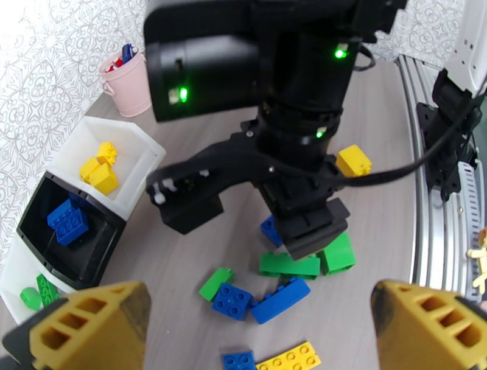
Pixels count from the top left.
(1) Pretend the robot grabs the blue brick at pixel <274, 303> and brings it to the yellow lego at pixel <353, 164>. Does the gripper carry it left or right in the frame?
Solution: right
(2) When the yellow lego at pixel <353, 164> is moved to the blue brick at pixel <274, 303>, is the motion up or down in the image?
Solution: down
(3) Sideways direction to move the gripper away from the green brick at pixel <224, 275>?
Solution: right
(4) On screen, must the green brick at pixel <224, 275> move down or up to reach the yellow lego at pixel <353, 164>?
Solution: up
